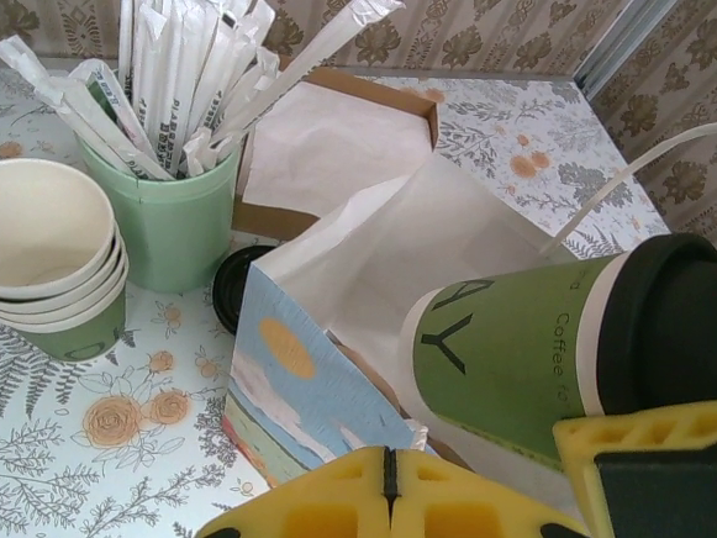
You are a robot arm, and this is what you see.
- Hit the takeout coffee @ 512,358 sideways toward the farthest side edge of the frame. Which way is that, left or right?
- Left
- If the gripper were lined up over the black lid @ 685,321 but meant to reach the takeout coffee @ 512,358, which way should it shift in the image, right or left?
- Left
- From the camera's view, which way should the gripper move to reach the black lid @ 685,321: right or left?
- Right
